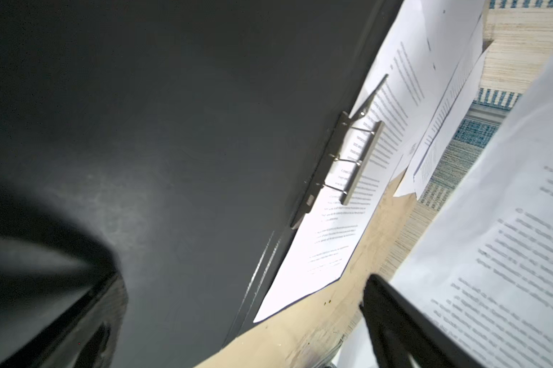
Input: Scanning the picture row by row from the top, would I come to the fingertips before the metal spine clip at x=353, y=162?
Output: no
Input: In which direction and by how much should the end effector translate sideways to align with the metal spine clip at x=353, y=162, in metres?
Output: right by 0.086 m
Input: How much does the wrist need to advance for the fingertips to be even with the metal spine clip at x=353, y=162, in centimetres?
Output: roughly 11.0 cm
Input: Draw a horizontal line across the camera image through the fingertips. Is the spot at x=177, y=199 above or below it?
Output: above
